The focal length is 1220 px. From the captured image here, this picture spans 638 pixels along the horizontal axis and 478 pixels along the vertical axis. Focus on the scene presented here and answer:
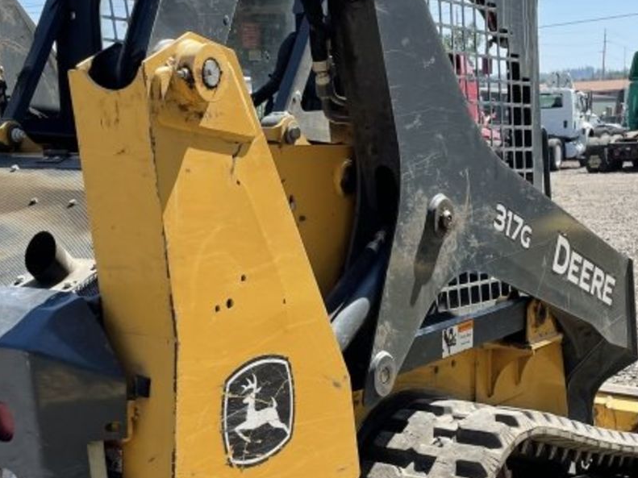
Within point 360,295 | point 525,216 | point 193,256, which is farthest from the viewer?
point 525,216

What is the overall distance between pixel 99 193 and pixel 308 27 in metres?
1.39

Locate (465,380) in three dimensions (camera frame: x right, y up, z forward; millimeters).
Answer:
(535, -518, 4423)

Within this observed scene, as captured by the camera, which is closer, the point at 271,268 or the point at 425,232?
the point at 271,268

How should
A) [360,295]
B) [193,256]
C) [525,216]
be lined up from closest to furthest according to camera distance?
[193,256] → [360,295] → [525,216]

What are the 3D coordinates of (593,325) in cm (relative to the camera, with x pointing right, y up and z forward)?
(107, -34, 477)

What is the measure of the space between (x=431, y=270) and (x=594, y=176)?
3082cm

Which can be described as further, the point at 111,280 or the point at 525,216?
the point at 525,216

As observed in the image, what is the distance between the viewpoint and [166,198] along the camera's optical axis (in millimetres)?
2544

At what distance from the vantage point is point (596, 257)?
186 inches

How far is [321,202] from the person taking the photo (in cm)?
353

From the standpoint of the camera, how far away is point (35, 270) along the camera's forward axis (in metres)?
2.80

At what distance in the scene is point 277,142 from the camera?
3457 mm

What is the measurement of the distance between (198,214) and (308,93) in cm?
137

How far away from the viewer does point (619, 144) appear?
3449cm

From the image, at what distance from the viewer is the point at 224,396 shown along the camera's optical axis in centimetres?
269

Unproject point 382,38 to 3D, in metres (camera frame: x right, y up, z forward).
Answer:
(0.17, 0.54, 3.40)

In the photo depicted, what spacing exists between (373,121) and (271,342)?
0.91m

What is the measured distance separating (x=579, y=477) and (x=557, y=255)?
2.97 ft

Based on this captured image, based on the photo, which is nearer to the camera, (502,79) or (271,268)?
(271,268)

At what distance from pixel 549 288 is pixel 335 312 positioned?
4.27 feet

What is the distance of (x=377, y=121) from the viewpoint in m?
3.48

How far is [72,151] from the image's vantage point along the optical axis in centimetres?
410
